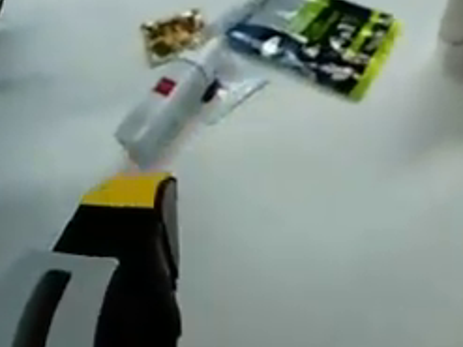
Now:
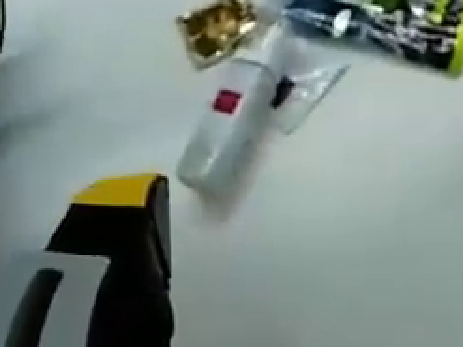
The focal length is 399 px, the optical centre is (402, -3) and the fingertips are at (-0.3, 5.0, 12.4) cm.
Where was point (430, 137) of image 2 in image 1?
[323, 144]
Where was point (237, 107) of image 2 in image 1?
[170, 93]
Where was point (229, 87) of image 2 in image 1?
[168, 76]
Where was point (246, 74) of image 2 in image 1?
[183, 70]
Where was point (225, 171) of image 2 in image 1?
[153, 141]
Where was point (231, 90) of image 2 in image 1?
[168, 79]
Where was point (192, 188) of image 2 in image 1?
[124, 147]
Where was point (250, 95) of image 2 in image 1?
[183, 88]
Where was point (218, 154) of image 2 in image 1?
[149, 127]
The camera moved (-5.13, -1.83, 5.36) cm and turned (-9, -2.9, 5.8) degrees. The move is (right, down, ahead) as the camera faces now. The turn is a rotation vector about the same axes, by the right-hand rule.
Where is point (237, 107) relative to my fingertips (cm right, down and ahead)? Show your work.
Same point in image 1: (170, 93)
Lens distortion: too large to triangulate
Depth by eye: about 20.2 cm
Right of the camera: about -9.2 cm
Down from the camera: about 6.1 cm
From the fingertips = (right, down, depth) - fingertips = (-9.2, 6.1, 20.2) - (-0.3, 5.0, 12.4) = (-8.9, 1.1, 7.8) cm
Between the fingers? no
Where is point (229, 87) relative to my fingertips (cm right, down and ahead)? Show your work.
Same point in image 1: (168, 76)
Lens distortion: too large to triangulate
Depth by eye: about 21.2 cm
Right of the camera: about -10.0 cm
Down from the camera: about 5.2 cm
From the fingertips = (right, down, depth) - fingertips = (-10.0, 5.2, 21.2) - (-0.3, 5.0, 12.4) = (-9.7, 0.2, 8.8) cm
Between the fingers? no
